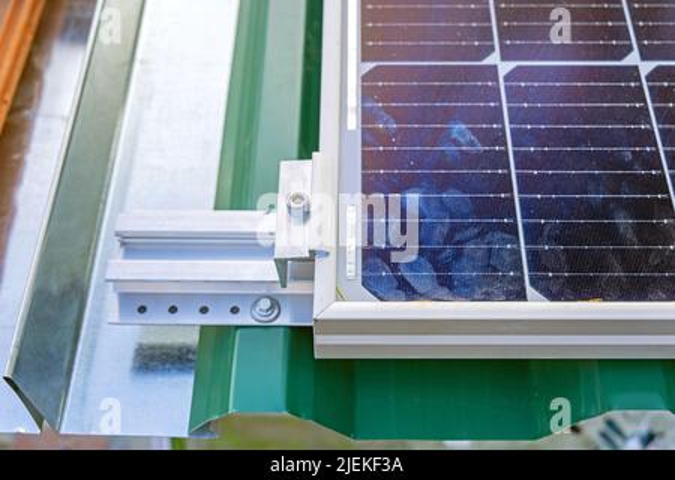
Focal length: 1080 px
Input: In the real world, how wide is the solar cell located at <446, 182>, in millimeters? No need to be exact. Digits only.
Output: 83
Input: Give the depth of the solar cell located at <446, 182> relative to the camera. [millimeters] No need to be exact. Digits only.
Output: 611
